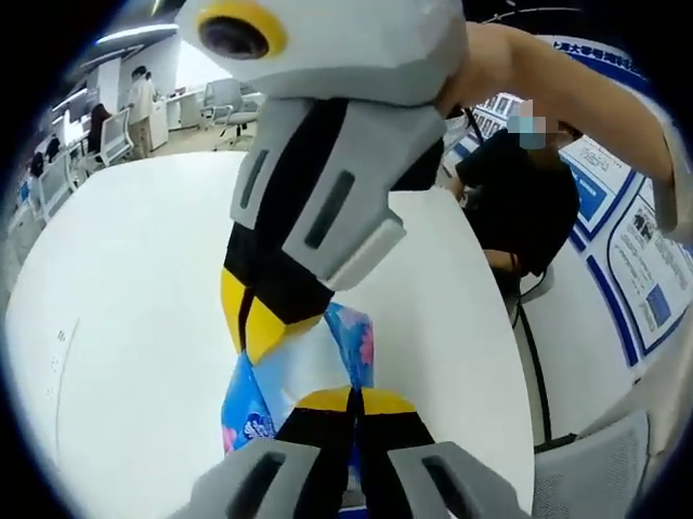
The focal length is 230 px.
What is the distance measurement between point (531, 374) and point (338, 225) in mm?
1651

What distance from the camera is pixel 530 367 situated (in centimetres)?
111.6

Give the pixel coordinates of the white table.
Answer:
(130, 325)

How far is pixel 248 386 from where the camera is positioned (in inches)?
3.94

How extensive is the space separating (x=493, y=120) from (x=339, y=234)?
280.1 centimetres

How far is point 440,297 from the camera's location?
26.0cm

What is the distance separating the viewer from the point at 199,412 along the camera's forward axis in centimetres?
12.7

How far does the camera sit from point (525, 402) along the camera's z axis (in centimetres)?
19.0

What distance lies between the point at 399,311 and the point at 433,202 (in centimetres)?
28.4

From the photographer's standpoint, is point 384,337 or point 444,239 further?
point 444,239

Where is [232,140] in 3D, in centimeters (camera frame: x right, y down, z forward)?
(-144.5, -165.0, 196.9)

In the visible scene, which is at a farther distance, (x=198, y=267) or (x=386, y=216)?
(x=198, y=267)

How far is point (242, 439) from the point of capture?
0.089 metres

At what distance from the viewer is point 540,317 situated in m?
1.193

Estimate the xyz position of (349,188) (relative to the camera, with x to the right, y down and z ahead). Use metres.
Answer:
(-0.002, -0.028, 0.064)

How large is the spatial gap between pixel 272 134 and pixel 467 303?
0.273 metres

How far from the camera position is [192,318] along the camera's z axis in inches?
6.79

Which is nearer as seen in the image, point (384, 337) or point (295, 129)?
point (295, 129)
